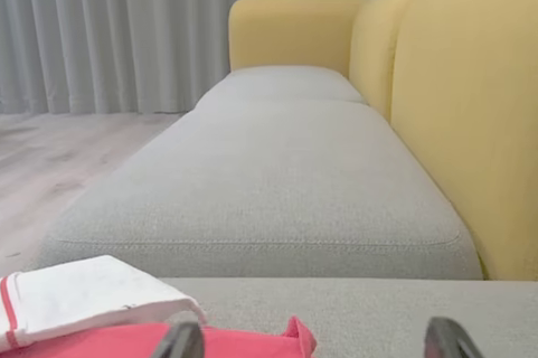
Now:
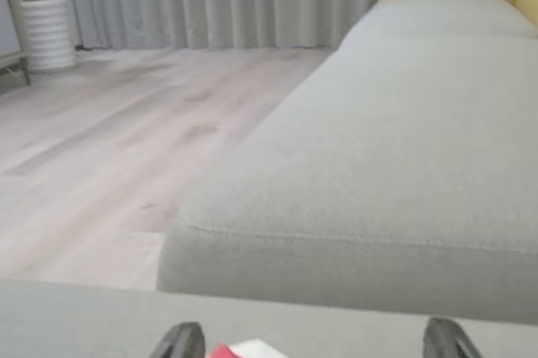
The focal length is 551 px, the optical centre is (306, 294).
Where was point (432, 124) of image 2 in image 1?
[258, 161]
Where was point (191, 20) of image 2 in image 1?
[51, 87]
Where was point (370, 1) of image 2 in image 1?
[224, 72]
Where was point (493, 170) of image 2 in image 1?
[300, 190]
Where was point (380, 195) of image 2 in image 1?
[214, 209]
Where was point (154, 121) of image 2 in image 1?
[17, 180]
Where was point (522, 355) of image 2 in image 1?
[292, 282]
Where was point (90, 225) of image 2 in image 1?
out of view
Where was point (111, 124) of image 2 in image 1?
out of view
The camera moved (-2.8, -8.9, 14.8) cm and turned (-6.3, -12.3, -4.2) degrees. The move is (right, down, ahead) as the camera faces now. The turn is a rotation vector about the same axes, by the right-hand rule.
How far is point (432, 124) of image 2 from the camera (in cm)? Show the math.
In image 1: (258, 161)
Lens distortion: small
With the camera's turn undone = (258, 161) rotated by (6.3, 12.3, 4.2) degrees = (390, 95)
Shift in x = 390 - 432 = -42 px
Pixels from centre = 390 - 306 = 84 px
Depth = (focal length * move right - pixels from centre * move ahead) / shift = (551 * (-2.8) - 84 * 14.8) / (-42) = (-1542.8 - 1243.2) / (-42) = -2786 / (-42) = 66.3 cm
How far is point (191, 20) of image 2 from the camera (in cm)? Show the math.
In image 1: (51, 87)
Lens distortion: small
With the camera's turn undone = (51, 87) rotated by (6.3, 12.3, 4.2) degrees = (192, 18)
Shift in y = 18 - 20 = -2 px, too small to triangulate
Depth ≈ 355.4 cm
